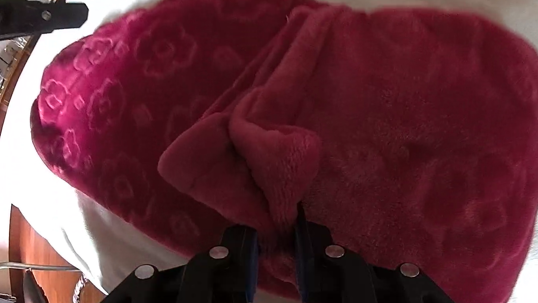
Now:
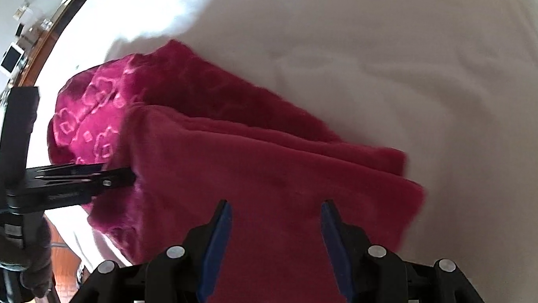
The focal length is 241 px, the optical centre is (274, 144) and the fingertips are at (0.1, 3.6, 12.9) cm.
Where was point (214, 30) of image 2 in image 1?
out of view
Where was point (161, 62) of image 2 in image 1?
out of view
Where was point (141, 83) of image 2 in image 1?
[150, 20]
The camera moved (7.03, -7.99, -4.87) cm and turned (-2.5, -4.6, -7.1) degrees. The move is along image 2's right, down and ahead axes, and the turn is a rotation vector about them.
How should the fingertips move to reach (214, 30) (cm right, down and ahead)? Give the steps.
Same point in image 1: out of view, so can't triangulate
Depth by eye ~ 29.6 cm
Right of the camera ~ -8.2 cm
Down from the camera ~ -15.5 cm
From the fingertips = (right, down, depth) - fingertips = (-8.2, -15.5, 29.6) - (0.1, 3.6, 12.9) = (-8.3, -19.1, 16.7) cm
Between the fingers? no
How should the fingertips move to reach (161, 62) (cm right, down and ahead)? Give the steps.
Same point in image 1: out of view, so can't triangulate
Depth by eye ~ 26.6 cm
Right of the camera ~ -14.2 cm
Down from the camera ~ -10.3 cm
From the fingertips = (right, down, depth) - fingertips = (-14.2, -10.3, 26.6) - (0.1, 3.6, 12.9) = (-14.3, -13.9, 13.7) cm
Between the fingers? no
